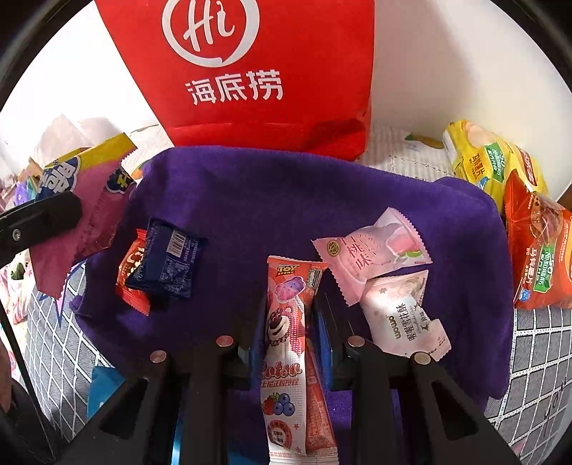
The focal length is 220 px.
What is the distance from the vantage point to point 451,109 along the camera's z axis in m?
0.18

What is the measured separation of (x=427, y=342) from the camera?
4.11 inches

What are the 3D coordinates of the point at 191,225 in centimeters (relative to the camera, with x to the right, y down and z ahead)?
(-9.1, -1.6, 18.6)

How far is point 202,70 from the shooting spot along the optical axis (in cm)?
12.8

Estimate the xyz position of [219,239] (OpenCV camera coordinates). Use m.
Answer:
(-0.059, -0.003, 0.176)

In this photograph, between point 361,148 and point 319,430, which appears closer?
point 319,430

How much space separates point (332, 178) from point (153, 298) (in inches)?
7.05

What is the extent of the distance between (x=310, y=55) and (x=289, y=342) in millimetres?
168

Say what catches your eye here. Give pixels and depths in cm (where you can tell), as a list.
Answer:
- grey checked cloth (536,358)
- pink Lotso stick pack (286,329): 9.3 cm
- yellow chip bag (490,161)
- red wrapper (128,269)
- pale pink peach packet (372,254): 13.6 cm
- purple towel (250,200): 18.4 cm

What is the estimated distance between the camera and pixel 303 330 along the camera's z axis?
0.09 meters

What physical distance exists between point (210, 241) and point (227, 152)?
82 mm

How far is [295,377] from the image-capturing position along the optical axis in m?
0.08

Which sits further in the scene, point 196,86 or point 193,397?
point 196,86

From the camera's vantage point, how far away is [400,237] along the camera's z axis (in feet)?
0.45

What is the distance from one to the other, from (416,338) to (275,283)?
91mm

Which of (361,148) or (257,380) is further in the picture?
(361,148)

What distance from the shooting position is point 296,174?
0.561ft

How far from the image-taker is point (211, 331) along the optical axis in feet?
0.47
